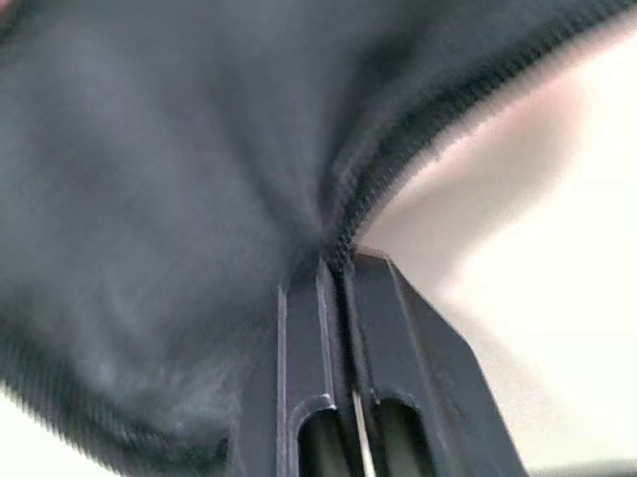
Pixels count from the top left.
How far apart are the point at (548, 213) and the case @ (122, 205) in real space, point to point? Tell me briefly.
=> Somewhere around 3.7 inches.
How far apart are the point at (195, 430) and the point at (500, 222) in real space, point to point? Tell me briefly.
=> Somewhere around 3.0 inches.
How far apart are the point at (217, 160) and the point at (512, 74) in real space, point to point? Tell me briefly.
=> Somewhere around 2.4 inches.
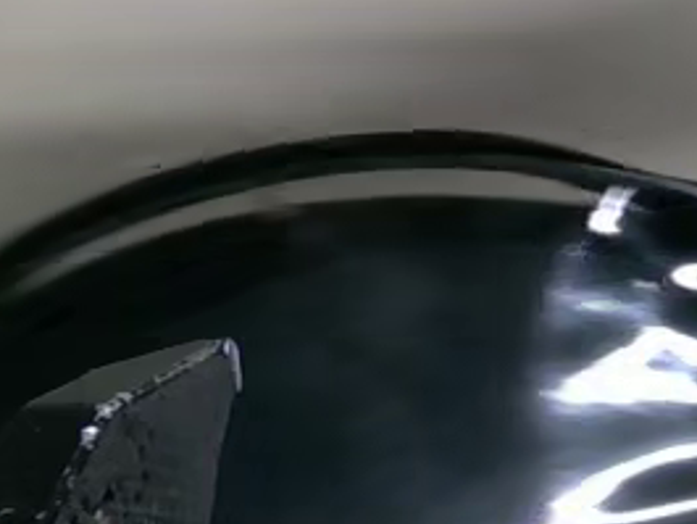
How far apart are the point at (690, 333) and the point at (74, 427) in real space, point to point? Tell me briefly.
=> Somewhere around 5.3 inches.
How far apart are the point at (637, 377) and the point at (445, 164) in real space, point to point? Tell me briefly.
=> Somewhere around 2.1 inches.
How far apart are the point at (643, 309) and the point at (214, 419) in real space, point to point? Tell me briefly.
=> Somewhere around 4.2 inches.
